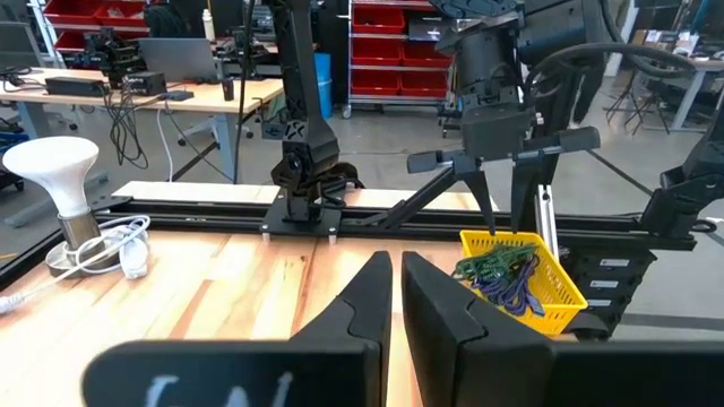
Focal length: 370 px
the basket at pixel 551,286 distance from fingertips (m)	0.42
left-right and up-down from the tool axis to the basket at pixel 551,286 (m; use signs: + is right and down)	0.22, 0.19
